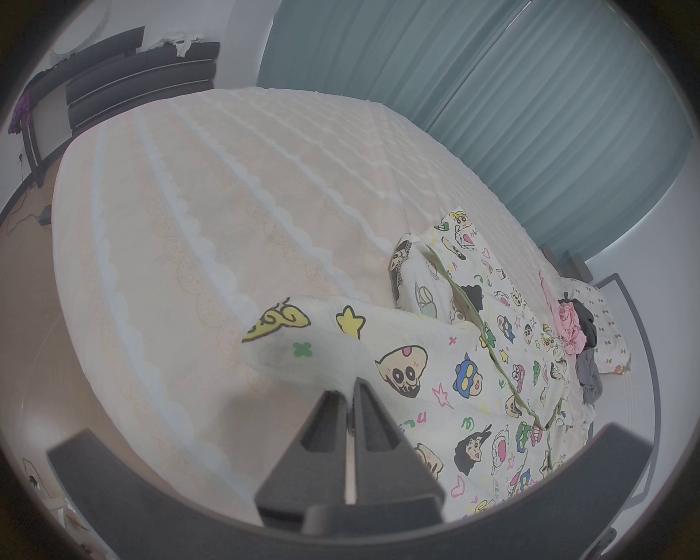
Q1. Depth estimate for the point at <272, 246>, please.
A1. 15.1 centimeters.

Q2. Along the viewing direction, how far away is the point at <488, 154>?
A2. 93.4 centimeters.

Q3. How far are the point at <488, 154> and the point at <489, 183> from each other?
A3. 20.2 centimeters.

Q4. If I'm looking through this camera, how far away is the point at <203, 173>?
A4. 15.6 centimeters.

Q5. Straight-line distance, the point at <203, 173> to the point at <404, 128>?
A5. 84.9 centimeters.

